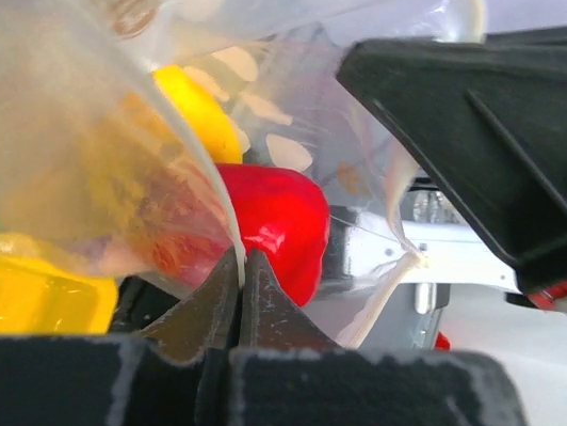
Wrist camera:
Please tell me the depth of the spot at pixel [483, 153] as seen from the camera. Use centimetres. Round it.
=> approximately 14 centimetres
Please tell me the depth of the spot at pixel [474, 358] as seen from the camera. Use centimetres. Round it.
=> approximately 3 centimetres
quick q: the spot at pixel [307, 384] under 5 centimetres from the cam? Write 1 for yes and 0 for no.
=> 1
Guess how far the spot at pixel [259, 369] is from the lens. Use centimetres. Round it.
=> approximately 3 centimetres
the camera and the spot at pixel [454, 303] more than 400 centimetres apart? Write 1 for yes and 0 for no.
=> 0
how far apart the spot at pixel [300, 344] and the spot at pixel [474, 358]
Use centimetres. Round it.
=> approximately 5 centimetres
